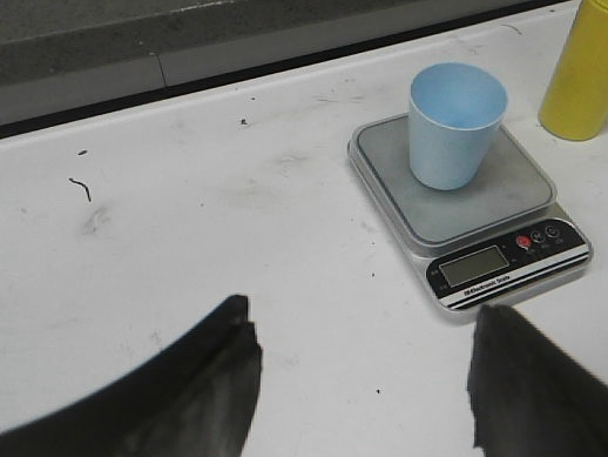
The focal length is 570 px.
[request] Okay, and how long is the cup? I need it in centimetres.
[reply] 9.8 cm
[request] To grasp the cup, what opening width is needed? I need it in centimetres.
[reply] 6.7 cm
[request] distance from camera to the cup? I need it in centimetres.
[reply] 47.1 cm
